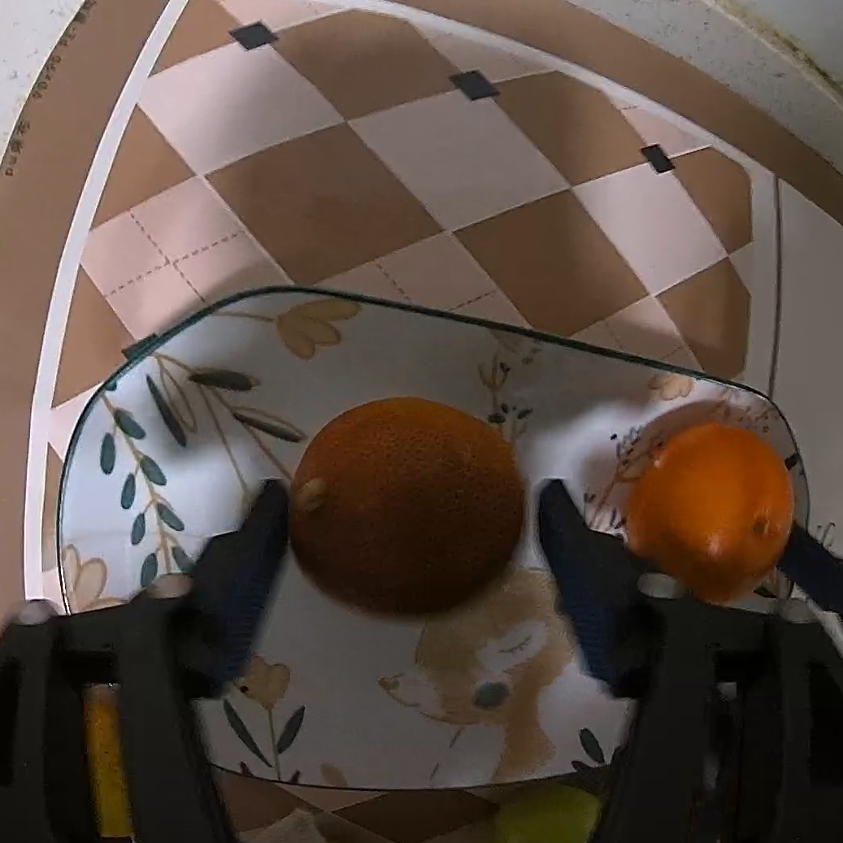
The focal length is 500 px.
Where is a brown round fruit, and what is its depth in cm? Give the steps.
Pixel: (409, 493)
Endpoints: (292, 499), (522, 513)
Apparent size = √((522 − 292)² + (513 − 499)²) = 230 px
True size ≈ 4.7 cm
Depth = focal length × true size / apparent size = 500 × 4.7 / 230 = 10.2 cm
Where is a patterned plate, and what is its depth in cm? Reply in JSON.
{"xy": [346, 698], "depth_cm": 14.0}
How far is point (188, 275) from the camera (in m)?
0.144
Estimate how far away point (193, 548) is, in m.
0.134
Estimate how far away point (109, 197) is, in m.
0.139
